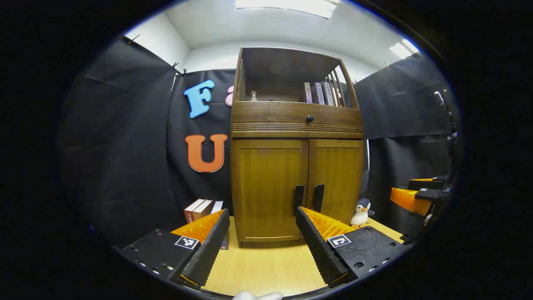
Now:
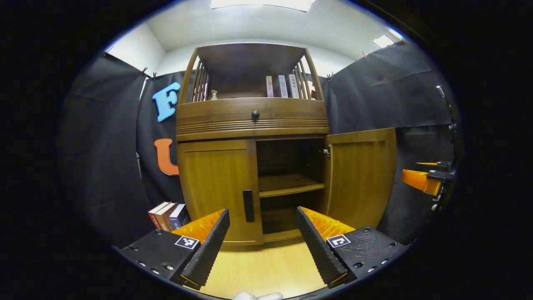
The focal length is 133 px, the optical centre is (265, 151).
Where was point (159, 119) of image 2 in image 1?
[191, 115]
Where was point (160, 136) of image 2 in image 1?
[193, 133]
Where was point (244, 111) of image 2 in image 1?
[299, 114]
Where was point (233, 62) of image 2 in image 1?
[274, 66]
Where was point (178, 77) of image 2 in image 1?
[211, 75]
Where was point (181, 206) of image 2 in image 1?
[219, 203]
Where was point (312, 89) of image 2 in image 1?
[339, 96]
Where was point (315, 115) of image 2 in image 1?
[353, 122]
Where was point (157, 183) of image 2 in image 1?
[185, 180]
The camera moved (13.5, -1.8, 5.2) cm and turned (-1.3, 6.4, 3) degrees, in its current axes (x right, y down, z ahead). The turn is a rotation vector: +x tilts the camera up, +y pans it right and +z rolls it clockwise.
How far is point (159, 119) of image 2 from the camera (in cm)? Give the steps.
Same point in image 1: (191, 115)
Lens distortion: too large to triangulate
Estimated depth ≈ 75.8 cm
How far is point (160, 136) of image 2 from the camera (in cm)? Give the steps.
Same point in image 1: (193, 133)
Lens distortion: too large to triangulate
Estimated depth ≈ 76.6 cm
